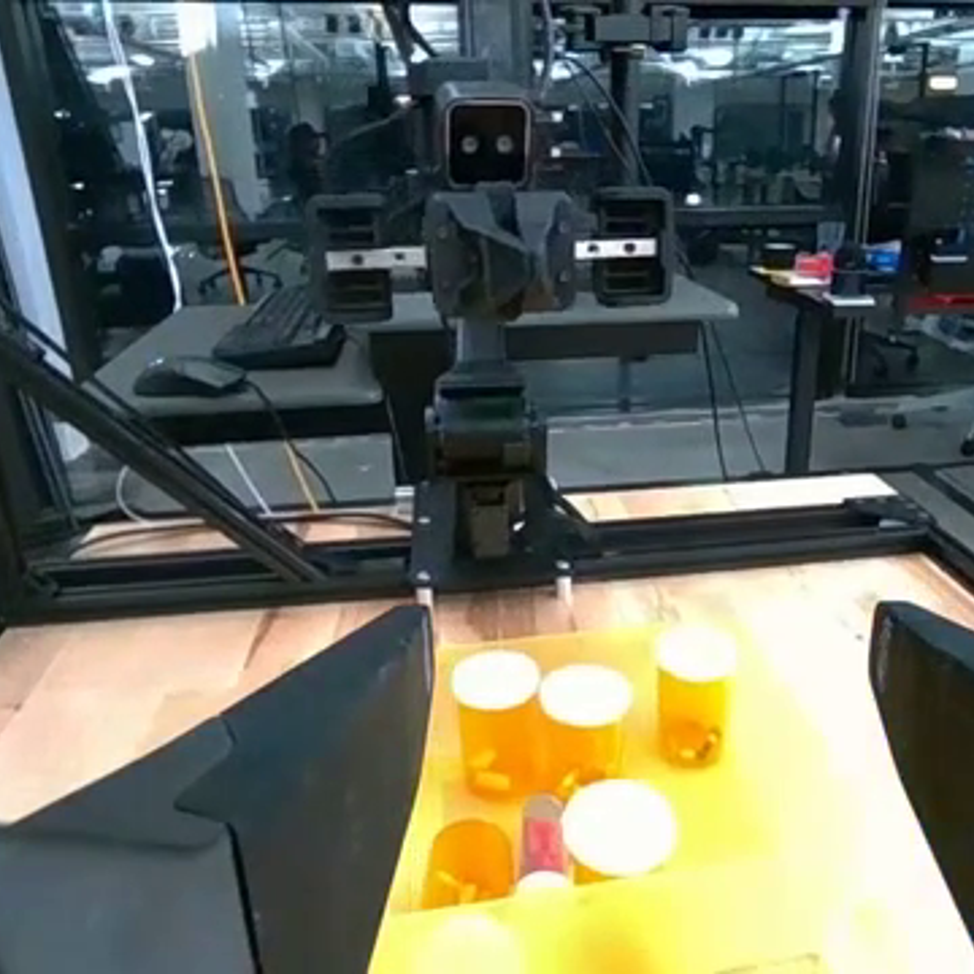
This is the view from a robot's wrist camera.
> Could you tell me the side and height adjustment to line the gripper up with the white cap at (493,680)?
1) 5 cm to the right and 19 cm down 2) 5 cm to the left and 19 cm up 3) 5 cm to the right and 19 cm up 4) 5 cm to the left and 19 cm down
4
> Suppose you drive the end effector forward by 10 cm. Would you still come up short of the white cap at (493,680)?
1) No 2) Yes
2
